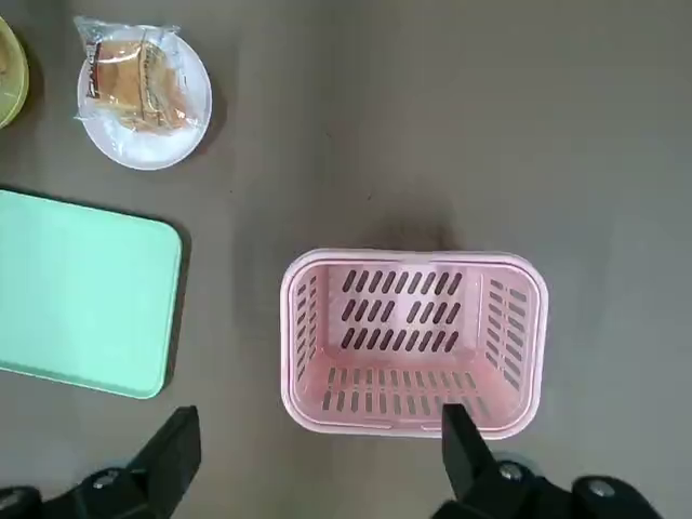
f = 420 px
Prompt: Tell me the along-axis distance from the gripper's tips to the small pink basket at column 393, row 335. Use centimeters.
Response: 42.8

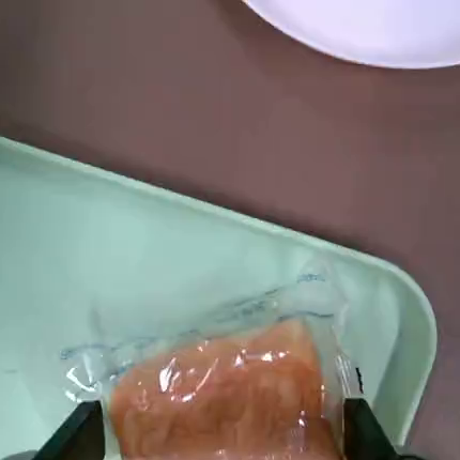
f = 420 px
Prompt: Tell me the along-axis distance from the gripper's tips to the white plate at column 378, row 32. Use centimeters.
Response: 2.8

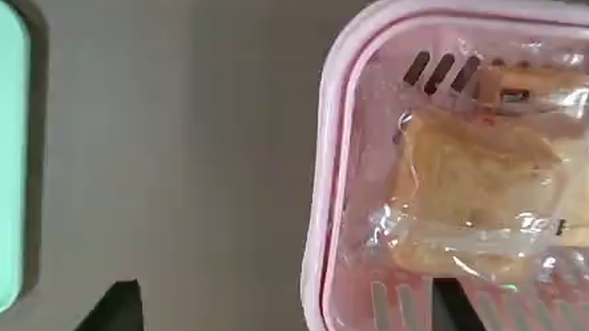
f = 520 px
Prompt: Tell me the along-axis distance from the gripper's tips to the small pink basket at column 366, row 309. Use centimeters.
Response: 16.0

